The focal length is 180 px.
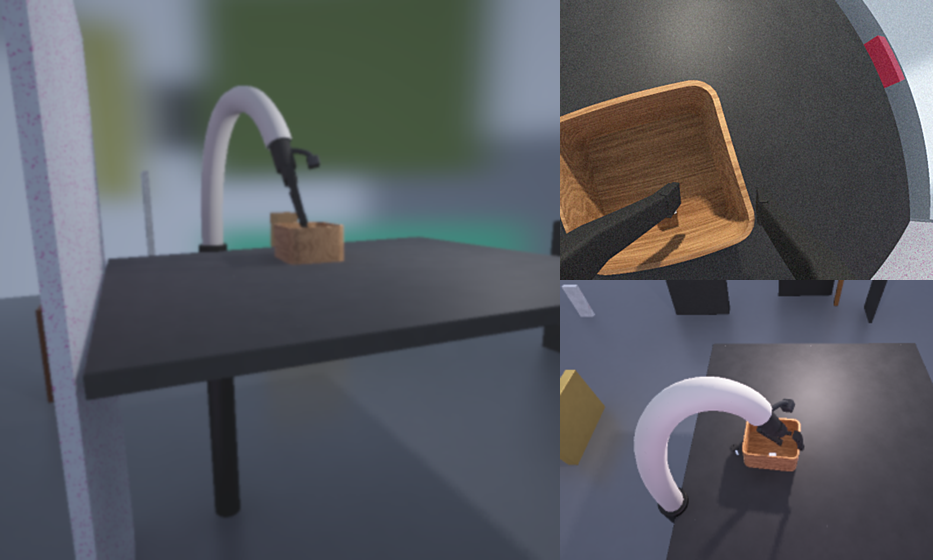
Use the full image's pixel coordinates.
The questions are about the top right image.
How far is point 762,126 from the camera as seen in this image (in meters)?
0.257

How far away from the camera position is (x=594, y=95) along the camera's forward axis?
0.587 feet

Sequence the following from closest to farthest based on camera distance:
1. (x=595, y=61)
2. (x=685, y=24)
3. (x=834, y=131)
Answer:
(x=595, y=61) < (x=685, y=24) < (x=834, y=131)

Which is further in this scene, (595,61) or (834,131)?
(834,131)

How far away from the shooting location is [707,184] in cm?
21.7

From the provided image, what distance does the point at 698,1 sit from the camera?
249 mm

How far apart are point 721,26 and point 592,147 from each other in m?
0.269

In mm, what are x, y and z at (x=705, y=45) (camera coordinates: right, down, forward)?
(-62, -144, 243)

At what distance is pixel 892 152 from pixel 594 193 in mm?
633

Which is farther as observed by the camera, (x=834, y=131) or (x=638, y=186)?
(x=834, y=131)

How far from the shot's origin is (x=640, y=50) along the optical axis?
0.208 metres

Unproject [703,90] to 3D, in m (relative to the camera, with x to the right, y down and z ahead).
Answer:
(-0.038, -0.042, 0.149)

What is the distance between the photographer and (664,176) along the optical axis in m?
0.201

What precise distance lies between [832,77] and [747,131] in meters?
0.225

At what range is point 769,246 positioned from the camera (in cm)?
23.6

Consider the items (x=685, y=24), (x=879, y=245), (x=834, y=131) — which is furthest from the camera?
(x=879, y=245)

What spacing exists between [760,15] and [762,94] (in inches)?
6.92

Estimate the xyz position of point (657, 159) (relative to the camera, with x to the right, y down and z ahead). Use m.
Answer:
(-0.108, 0.025, 0.200)

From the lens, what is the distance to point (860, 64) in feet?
1.261

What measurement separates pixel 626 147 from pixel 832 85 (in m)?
0.369

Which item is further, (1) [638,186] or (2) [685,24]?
(2) [685,24]

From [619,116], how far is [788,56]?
28.2 cm

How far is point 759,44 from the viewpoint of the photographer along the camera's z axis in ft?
0.908
